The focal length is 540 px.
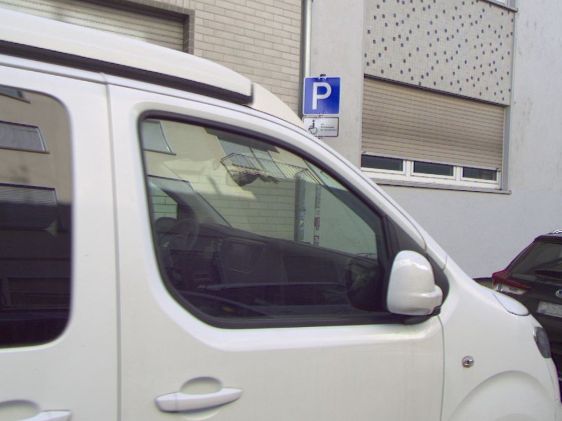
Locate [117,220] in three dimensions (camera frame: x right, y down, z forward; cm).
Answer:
(-33, 2, 109)

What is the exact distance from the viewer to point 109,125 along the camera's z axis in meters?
1.30

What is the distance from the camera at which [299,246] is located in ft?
5.32

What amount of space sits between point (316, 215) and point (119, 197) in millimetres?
756

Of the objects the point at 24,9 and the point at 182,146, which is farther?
the point at 182,146

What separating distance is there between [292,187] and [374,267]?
37cm

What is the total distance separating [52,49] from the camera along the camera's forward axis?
49.3 inches

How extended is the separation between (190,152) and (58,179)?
373mm

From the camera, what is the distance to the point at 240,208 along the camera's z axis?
153cm

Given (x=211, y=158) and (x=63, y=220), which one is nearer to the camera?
(x=63, y=220)

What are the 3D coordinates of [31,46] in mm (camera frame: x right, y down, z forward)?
(-512, -322, 1079)

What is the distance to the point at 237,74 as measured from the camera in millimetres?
1460

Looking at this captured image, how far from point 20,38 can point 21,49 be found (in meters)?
0.24

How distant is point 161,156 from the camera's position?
142 centimetres

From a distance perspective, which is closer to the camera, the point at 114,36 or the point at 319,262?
the point at 114,36

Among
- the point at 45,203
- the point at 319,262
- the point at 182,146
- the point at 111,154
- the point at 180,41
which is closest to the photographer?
the point at 111,154

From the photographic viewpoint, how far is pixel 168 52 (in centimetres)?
140

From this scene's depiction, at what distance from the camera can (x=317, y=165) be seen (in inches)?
67.3

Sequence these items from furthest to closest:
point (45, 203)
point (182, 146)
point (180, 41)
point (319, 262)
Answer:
point (319, 262)
point (182, 146)
point (180, 41)
point (45, 203)

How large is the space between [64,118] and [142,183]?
9.4 inches

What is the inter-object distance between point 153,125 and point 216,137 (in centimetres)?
20

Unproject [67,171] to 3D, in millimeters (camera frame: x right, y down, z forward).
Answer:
(-425, -74, 1049)

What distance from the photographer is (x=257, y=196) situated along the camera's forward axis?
1567 millimetres
